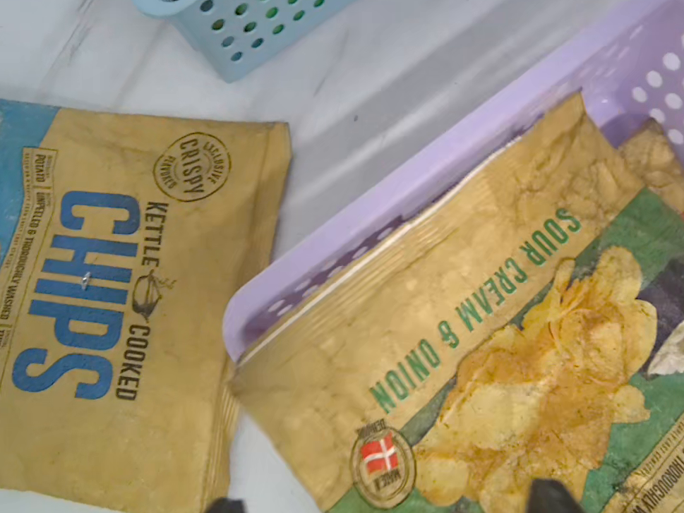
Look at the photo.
Question: Say the depth of the blue-label bag near x=11, y=290. Give it in centimetres. Round it. Format: JSON
Answer: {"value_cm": 28}

Question: What's the camera depth reading for the spot at x=421, y=328 (centimetres)? Round it. Format: JSON
Answer: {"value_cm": 20}

Question: distance from camera to the spot at x=27, y=81 (centimetres)? Round it. Format: JSON
Answer: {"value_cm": 32}

Question: Compute the depth of the spot at x=219, y=237 in camera coordinates. Give it in centimetres. Round it. Format: JSON
Answer: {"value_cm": 27}

Question: Estimate the real-world distance between the spot at x=620, y=502 and the blue-label bag near x=11, y=290. Give it in centimetres. Round it. Format: JSON
Answer: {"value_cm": 32}

Question: Figure out the depth difference between the spot at x=57, y=173 and the closer spot at x=681, y=242
Give it in centimetres. Round it. Format: JSON
Answer: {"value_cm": 7}

Question: How far off is the spot at x=335, y=418 from whoever took this picture (centimetres)? Round it. Format: JSON
Answer: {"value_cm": 19}

